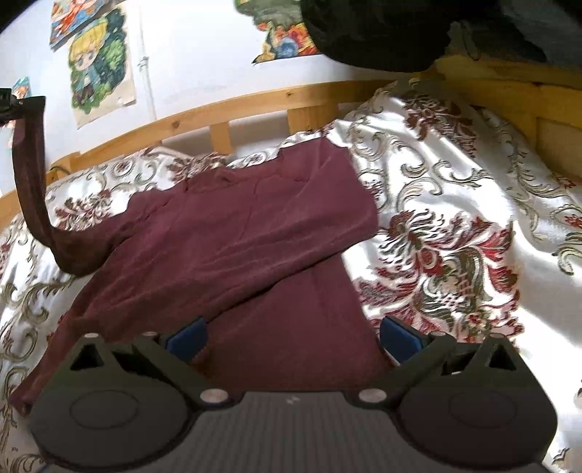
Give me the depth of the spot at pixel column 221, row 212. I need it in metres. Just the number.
0.385
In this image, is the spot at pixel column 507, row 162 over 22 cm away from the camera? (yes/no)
yes
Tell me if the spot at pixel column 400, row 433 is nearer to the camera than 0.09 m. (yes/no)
yes
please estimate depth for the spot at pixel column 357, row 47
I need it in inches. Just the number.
12.7
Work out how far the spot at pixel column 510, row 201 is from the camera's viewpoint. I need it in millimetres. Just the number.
203
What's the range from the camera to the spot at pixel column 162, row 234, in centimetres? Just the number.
37.2
